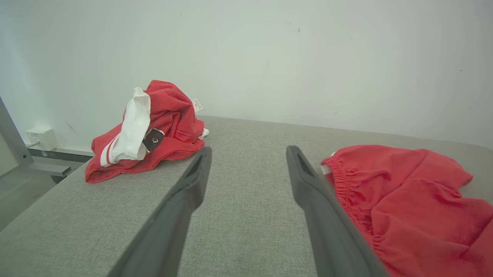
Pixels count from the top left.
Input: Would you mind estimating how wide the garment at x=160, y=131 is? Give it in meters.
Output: 0.107m
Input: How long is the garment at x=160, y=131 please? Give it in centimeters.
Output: 17.0cm
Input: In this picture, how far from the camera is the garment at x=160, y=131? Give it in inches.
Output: 11.6in
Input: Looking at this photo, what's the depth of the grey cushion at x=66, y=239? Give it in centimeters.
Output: 20.1cm
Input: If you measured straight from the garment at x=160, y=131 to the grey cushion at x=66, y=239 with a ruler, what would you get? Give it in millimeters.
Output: 175mm
